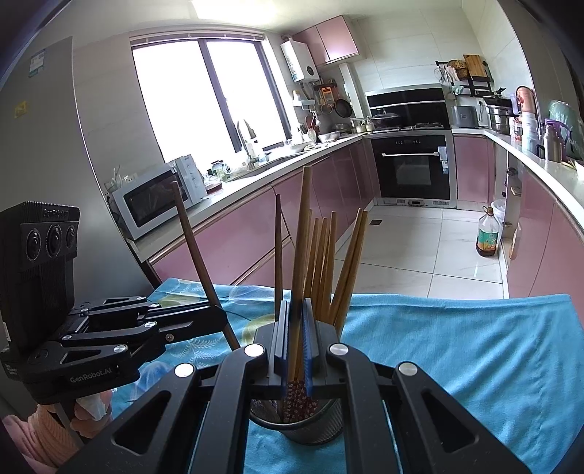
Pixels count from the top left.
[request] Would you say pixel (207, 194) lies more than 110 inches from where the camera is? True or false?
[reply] false
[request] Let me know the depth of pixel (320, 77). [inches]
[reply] 85 inches
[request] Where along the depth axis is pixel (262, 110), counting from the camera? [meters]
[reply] 1.93 meters
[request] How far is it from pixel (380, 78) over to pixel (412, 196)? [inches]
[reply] 58 inches
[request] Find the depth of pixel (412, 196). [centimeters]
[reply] 204 centimeters
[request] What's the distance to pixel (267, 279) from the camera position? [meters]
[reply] 1.21 meters
